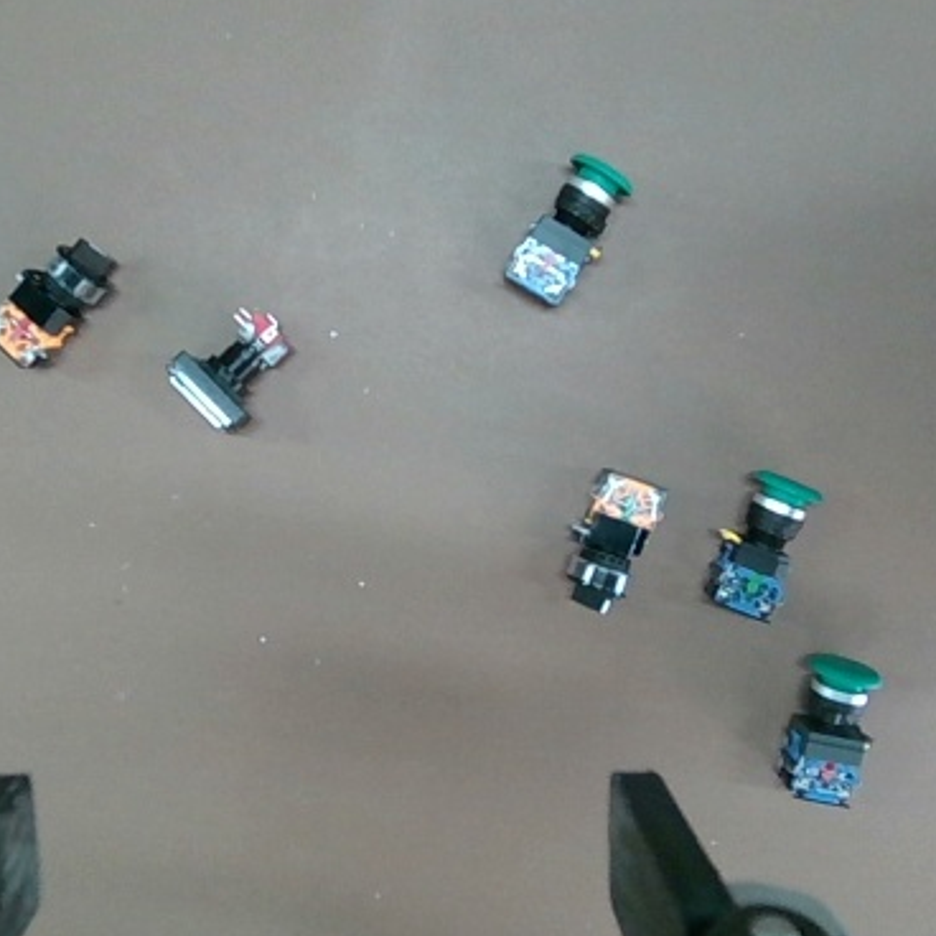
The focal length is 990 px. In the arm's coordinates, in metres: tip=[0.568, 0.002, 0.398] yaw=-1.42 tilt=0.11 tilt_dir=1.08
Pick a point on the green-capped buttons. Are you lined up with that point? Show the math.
Green-capped buttons: pixel (764, 548)
Spot straight below the gripper: (423, 517)
Gap right in the image: about 0.188 m
Gap up in the image: about -0.015 m
Image right, in the arm's axes = (cos(yaw), sin(yaw)) = (cos(-1.42), sin(-1.42)) = (0.150, -0.989)
Image up, in the arm's axes = (-sin(yaw), cos(yaw)) = (0.989, 0.150)
Move = gap right * image right + gap up * image up = 0.188 * (0.150, -0.989) + (-0.015) * (0.989, 0.150) = (0.013, -0.188) m
New position = tip + move = (0.568, 0.002) + (0.013, -0.188) = (0.581, -0.186) m
Length of the move = sqrt(0.013^2 + (-0.188)^2) = 0.188 m
Lined up (within 0.02 m)? 0.188 >= 0.02, so no
